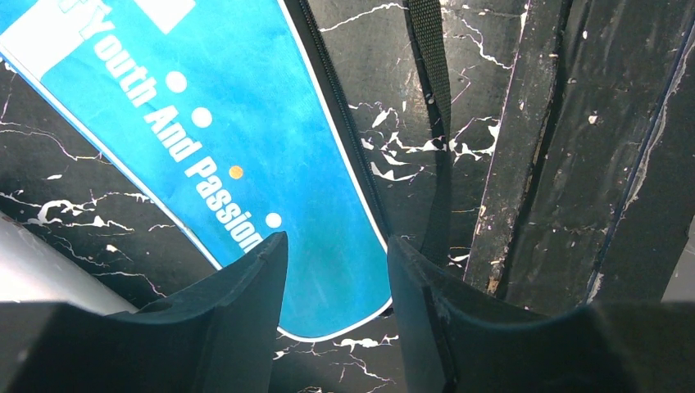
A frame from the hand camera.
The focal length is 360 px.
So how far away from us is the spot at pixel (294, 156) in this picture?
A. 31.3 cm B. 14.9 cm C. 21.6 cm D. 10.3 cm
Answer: C.
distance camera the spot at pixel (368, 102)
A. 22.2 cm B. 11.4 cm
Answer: A.
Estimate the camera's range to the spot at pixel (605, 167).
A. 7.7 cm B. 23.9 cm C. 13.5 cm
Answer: B.
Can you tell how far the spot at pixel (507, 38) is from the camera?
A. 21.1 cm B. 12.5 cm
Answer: A.
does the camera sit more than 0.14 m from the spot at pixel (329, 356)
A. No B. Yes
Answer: B.
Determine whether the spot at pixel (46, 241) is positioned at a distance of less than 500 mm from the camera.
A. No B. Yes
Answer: B.
